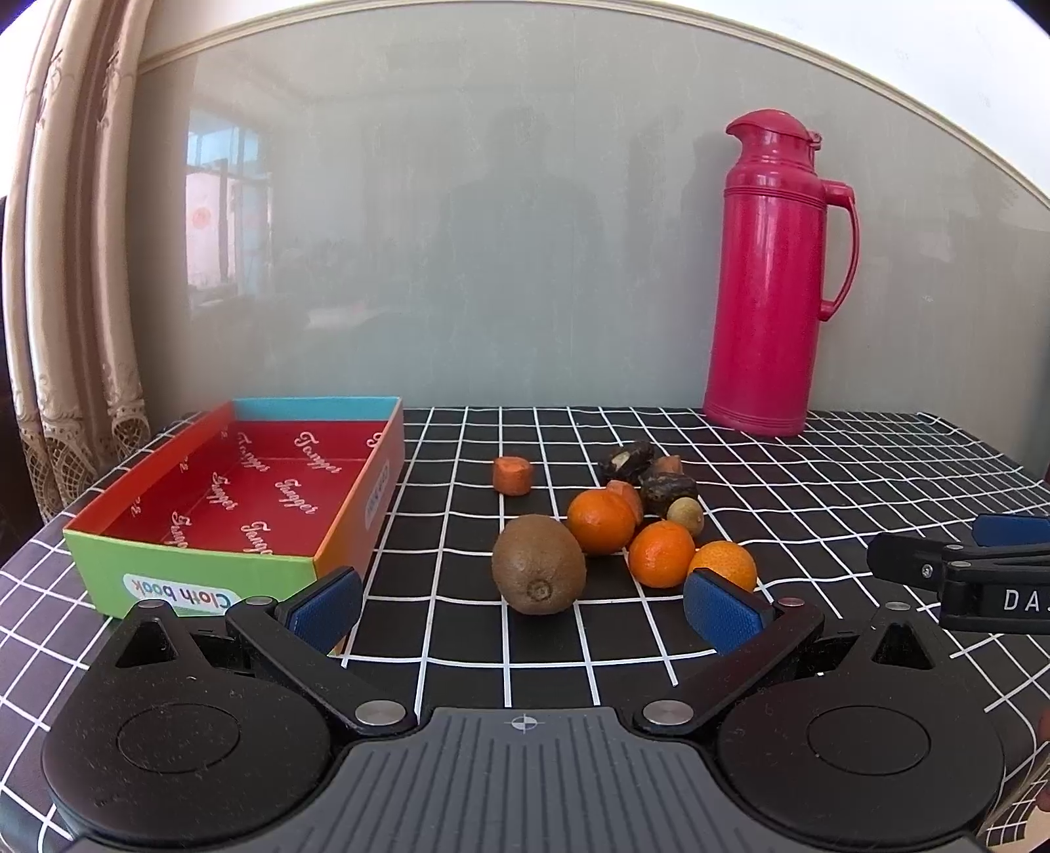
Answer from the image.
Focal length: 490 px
Q1. In terms of distance from the camera, is the kiwi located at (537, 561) closer or farther than the box located at (268, 496)?
A1. closer

Q2. Quick one: the kiwi narrower than 6 cm?
A2. Yes

Q3. Horizontally in the photo, is the path from the kiwi to the box located at (268, 496) to the right or to the left?
A3. left

